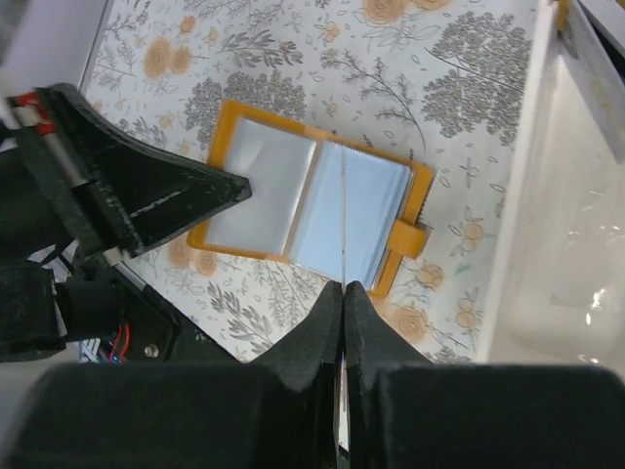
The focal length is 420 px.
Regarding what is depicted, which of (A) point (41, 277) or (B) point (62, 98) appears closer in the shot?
(B) point (62, 98)

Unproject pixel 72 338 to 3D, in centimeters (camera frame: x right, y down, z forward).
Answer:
(-23.8, 10.4, 43.7)

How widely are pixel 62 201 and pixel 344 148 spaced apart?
17.2cm

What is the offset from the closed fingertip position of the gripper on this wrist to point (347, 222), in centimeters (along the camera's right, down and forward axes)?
(1.4, -2.9, 15.3)

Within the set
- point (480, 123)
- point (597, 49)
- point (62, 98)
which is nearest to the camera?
point (597, 49)

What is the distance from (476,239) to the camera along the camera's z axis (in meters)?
0.283

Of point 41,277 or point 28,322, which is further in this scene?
point 41,277

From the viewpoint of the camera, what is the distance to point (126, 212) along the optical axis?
0.826ft

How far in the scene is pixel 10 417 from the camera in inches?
24.53

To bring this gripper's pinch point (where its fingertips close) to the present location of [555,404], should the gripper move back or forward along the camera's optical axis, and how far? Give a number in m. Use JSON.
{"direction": "back", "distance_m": 0.119}

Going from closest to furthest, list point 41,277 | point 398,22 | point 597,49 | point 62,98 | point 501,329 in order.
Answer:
1. point 597,49
2. point 62,98
3. point 501,329
4. point 398,22
5. point 41,277

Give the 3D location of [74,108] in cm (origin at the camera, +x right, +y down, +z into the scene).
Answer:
(-12.4, -6.6, 23.1)

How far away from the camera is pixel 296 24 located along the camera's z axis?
0.381 metres

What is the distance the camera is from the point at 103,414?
0.106 feet

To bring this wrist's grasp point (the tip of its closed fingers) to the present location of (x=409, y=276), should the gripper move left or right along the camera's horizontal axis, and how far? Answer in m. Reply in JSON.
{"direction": "right", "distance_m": 0.061}

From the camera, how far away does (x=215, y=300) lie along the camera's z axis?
1.363 feet

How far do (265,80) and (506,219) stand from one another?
26.9 centimetres

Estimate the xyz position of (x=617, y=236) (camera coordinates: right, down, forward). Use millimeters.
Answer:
(179, 1, 233)

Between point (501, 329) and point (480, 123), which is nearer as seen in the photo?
point (501, 329)

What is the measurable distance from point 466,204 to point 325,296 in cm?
19.6

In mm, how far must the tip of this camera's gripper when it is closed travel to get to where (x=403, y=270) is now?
172

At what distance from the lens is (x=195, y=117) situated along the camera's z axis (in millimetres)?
446

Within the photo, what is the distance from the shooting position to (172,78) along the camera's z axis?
471 millimetres

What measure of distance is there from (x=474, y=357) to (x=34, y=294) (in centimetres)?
37.2

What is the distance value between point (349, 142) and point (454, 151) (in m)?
0.076

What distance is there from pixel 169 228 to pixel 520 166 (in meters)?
0.209

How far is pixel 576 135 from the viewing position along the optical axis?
24.9 centimetres
